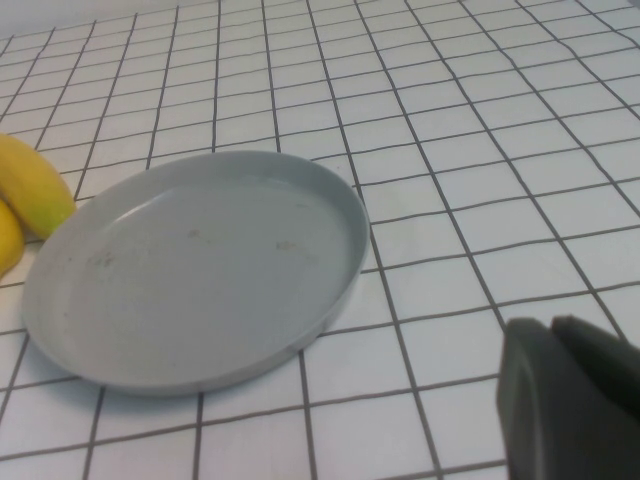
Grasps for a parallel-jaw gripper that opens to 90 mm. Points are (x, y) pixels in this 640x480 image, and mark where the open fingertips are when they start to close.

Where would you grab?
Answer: [[299, 275], [404, 300]]

